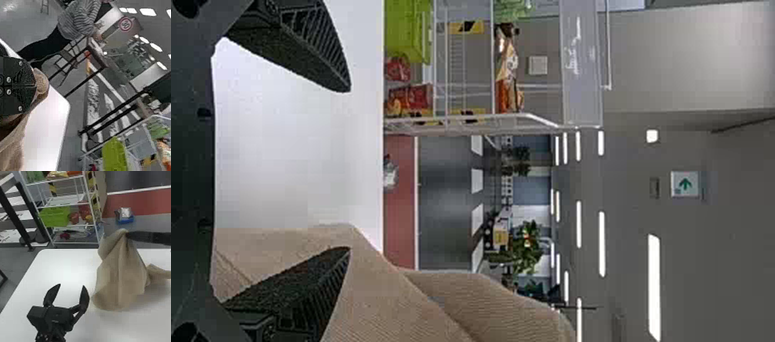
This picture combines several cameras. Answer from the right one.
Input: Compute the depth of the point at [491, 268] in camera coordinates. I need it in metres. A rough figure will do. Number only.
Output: 8.8
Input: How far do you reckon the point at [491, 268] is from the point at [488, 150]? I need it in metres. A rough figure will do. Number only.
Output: 3.4
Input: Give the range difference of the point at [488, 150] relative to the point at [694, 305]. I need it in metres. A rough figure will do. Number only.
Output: 6.2
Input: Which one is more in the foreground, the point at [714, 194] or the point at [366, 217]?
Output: point at [366, 217]
